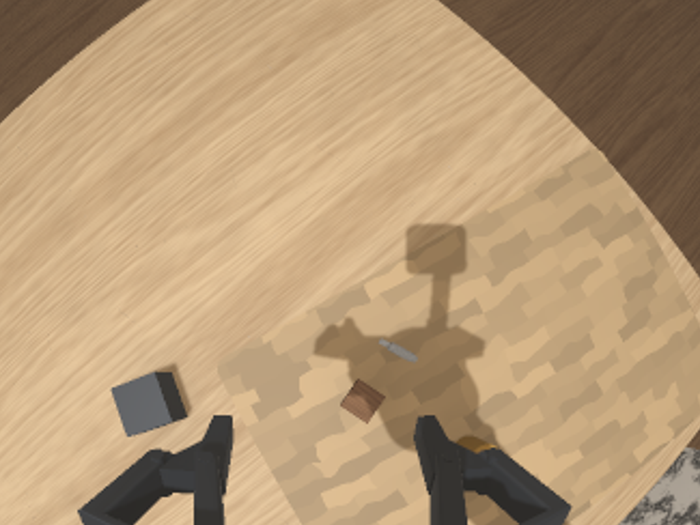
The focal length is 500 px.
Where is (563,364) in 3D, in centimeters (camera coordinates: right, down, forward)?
(21.2, 9.8, 45.6)

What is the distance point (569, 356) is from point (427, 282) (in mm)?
163

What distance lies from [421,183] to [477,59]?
0.579 ft

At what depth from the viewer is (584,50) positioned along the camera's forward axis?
156.1cm

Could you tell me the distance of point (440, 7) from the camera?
0.55 meters

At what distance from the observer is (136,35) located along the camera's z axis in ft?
1.76

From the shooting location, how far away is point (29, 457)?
42.5 centimetres

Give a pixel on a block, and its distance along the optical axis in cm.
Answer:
(149,403), 39.8 cm

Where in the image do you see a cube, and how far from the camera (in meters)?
[362, 401], 0.418 meters

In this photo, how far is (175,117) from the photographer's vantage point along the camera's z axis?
20.07 inches

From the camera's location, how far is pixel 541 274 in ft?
1.56

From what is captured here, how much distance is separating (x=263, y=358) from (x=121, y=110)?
0.33 meters

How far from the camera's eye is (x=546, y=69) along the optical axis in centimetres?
153.4

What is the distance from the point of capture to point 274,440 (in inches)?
17.18

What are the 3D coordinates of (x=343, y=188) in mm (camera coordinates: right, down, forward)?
(-6, -74, 493)

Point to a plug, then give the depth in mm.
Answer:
(399,349), 449 mm
